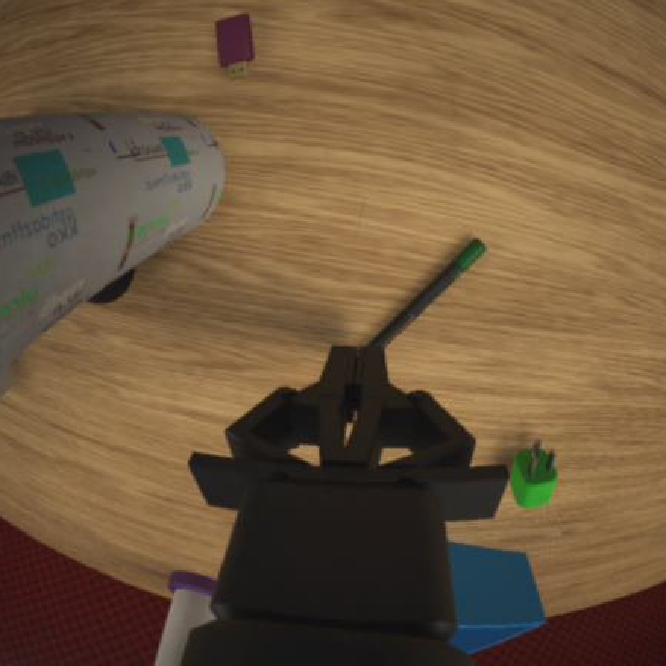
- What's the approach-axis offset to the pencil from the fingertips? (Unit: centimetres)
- 1.6 cm
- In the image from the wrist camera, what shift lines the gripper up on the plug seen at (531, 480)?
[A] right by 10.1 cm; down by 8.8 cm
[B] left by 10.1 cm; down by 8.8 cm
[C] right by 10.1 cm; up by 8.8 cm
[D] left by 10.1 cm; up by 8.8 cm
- A
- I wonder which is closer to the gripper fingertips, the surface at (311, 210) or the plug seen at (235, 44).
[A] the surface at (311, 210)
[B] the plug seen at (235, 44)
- A
